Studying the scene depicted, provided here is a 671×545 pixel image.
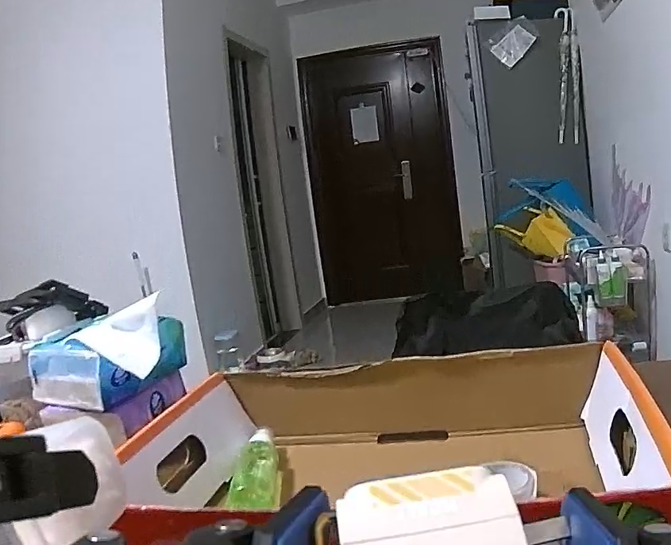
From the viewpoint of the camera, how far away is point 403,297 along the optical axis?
487.5 centimetres

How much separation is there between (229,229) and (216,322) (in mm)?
602

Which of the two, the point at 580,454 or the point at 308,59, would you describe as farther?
the point at 308,59

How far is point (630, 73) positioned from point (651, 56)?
263mm

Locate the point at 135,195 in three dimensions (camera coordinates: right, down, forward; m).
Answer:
(-1.009, -0.401, 2.840)

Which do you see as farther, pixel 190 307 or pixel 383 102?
pixel 383 102

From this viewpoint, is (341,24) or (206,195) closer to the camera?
(206,195)

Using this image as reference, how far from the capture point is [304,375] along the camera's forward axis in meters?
0.49

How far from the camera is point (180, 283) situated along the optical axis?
2867 mm

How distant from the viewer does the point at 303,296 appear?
4572 mm

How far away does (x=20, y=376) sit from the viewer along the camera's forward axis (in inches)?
21.91

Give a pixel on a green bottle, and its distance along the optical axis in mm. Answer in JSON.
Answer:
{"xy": [255, 470], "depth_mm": 406}

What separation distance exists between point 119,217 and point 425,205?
263.3 cm

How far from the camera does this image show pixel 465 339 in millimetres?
1534

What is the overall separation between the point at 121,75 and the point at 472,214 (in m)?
2.97

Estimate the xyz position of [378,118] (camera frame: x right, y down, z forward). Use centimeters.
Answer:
(31.7, -126.1, 473.7)

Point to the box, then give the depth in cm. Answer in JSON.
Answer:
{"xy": [414, 399], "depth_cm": 46.9}

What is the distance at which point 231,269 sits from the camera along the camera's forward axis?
340.6cm

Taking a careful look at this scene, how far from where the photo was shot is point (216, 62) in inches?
132.72
